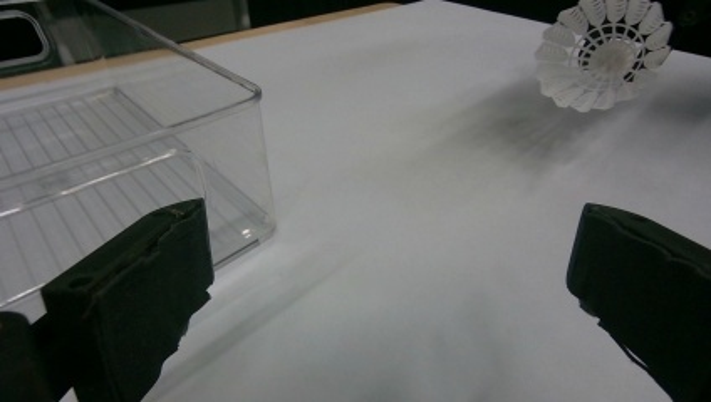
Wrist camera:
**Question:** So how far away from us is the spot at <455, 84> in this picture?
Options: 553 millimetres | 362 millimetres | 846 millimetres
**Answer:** 362 millimetres

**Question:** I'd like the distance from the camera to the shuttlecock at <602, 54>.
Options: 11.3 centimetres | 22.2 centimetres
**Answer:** 22.2 centimetres

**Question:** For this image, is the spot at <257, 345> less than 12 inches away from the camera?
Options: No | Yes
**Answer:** Yes

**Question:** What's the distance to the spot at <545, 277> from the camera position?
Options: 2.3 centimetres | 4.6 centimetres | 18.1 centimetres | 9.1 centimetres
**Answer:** 18.1 centimetres

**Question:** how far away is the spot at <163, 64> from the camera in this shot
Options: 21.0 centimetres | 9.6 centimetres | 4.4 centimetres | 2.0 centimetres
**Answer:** 21.0 centimetres

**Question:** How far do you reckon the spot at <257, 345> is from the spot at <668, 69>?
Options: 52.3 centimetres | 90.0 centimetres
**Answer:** 52.3 centimetres

